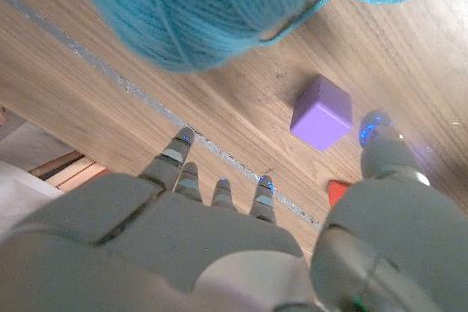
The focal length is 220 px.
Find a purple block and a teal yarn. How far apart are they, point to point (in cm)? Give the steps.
Purple block: pixel (320, 123), depth ≈ 19.3 cm
Teal yarn: pixel (189, 13), depth ≈ 10.1 cm
Offset across the image ≈ 9.1 cm
Depth offset = 19.3 - 10.1 = 9.2 cm
Total distance = √(offset across the image² + depth offset²) = √(9.1² + 9.2²) = 12.9 cm
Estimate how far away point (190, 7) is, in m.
0.099
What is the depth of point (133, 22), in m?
0.111
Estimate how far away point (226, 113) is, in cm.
26.8
